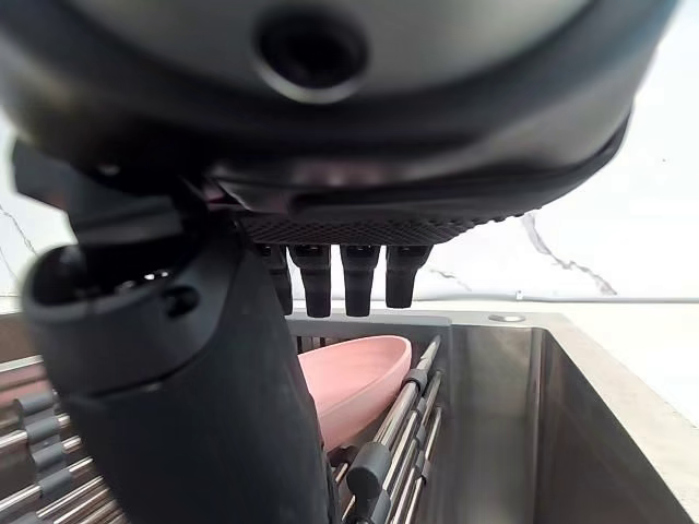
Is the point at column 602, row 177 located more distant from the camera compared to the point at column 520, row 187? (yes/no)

Yes

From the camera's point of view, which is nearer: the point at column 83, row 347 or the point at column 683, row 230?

The point at column 83, row 347, by the look of it.

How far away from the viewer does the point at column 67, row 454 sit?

About 8.0 inches from the camera.

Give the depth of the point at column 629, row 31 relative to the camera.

Its depth is about 1.6 inches.

